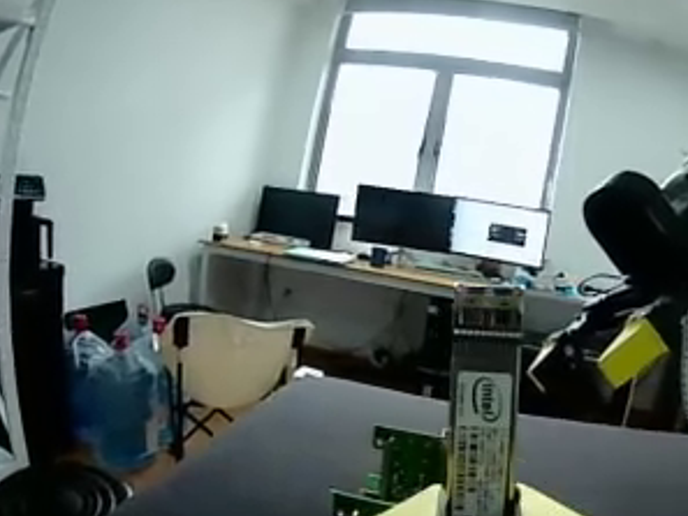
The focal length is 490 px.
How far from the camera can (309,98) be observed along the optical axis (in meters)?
3.513

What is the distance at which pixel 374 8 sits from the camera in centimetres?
328.6

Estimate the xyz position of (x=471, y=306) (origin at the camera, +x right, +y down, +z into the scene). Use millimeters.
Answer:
(29, 11, 110)

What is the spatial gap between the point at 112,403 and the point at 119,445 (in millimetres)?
166

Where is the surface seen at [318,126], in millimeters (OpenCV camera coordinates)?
(-220, -971, 3539)

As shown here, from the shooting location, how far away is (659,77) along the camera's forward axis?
2581 millimetres

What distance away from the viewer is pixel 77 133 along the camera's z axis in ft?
6.522

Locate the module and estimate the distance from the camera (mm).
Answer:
(482, 408), 103 mm

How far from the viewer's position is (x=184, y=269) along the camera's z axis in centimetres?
289.2

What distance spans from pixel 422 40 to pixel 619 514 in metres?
3.385

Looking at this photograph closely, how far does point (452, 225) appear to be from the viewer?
9.415ft

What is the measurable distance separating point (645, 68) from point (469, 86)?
121.6cm

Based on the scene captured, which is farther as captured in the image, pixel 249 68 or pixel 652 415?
pixel 249 68

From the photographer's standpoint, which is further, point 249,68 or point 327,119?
point 327,119

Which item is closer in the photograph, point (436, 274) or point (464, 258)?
point (436, 274)

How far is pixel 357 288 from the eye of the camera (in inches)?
127.11

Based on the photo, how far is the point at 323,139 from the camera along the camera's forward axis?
3552 millimetres

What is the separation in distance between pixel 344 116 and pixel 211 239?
1.297 meters
